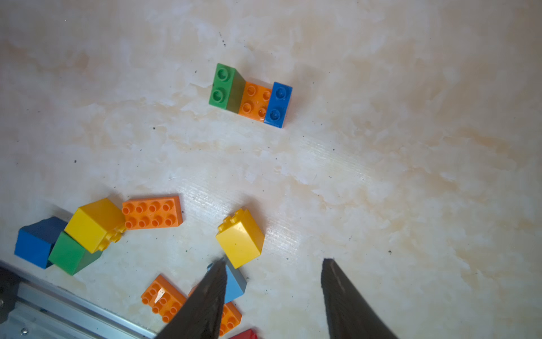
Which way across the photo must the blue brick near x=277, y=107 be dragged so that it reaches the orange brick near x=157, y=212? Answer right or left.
left
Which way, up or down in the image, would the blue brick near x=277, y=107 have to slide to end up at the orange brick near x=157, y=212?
down
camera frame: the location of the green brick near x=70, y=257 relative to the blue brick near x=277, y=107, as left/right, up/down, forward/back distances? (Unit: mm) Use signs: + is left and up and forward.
(225, -138, 53)
